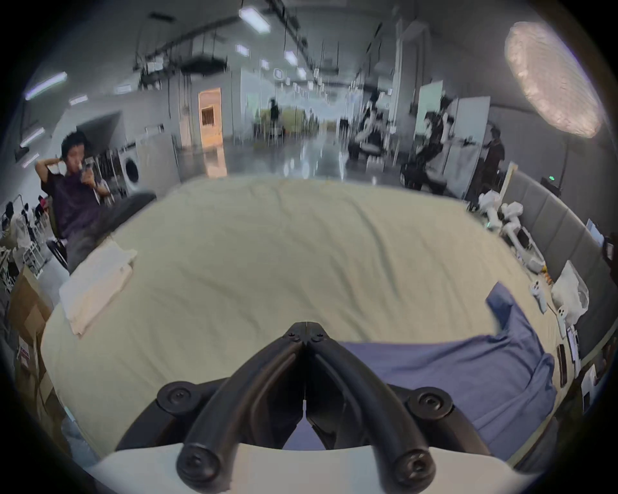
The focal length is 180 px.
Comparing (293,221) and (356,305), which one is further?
(293,221)

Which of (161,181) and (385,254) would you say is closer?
(385,254)

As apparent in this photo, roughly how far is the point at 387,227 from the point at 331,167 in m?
2.678

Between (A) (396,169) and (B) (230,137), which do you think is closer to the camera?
(A) (396,169)

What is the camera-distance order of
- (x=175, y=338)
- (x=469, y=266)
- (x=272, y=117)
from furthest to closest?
(x=272, y=117), (x=469, y=266), (x=175, y=338)

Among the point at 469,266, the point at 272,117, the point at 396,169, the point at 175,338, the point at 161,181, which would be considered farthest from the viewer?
the point at 272,117

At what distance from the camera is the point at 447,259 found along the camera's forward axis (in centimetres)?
40.9

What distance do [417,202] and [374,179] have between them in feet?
6.575

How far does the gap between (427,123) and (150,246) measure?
3.241 metres

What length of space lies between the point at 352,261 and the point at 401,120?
5722mm

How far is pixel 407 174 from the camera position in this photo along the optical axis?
7.266 feet

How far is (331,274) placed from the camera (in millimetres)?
354

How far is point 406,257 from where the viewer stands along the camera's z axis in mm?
408

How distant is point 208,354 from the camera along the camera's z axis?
8.32 inches

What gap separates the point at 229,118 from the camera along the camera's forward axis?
496.2 cm

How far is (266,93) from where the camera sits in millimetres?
4781

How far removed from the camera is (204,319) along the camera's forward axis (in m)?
0.256

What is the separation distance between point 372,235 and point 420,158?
247.2 cm

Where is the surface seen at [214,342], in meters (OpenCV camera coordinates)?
(-0.144, 0.144, 0.228)

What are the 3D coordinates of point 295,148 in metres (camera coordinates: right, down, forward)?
(-0.349, -2.535, 4.213)

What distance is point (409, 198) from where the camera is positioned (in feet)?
2.407

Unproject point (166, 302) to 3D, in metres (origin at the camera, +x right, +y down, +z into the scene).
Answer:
(-0.269, 0.105, 0.266)

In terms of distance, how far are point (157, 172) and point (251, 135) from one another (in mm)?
4920
